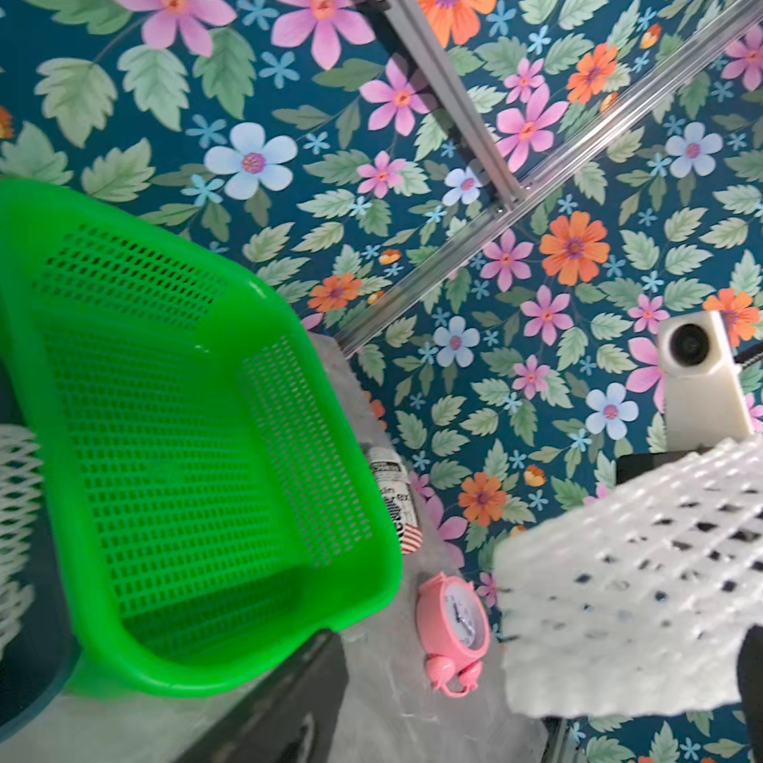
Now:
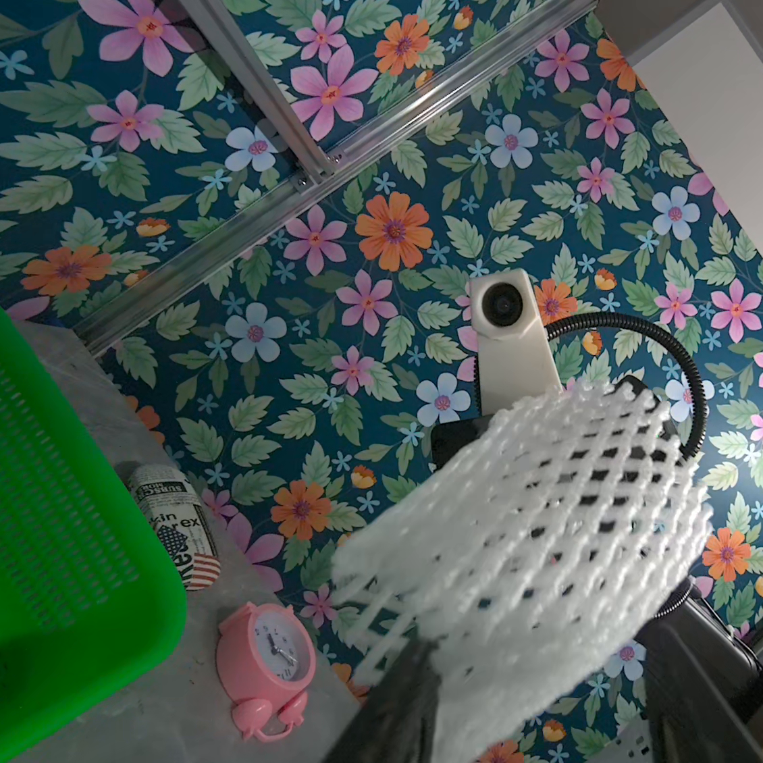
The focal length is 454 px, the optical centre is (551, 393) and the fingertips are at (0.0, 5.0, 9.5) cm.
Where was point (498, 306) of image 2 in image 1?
[685, 346]
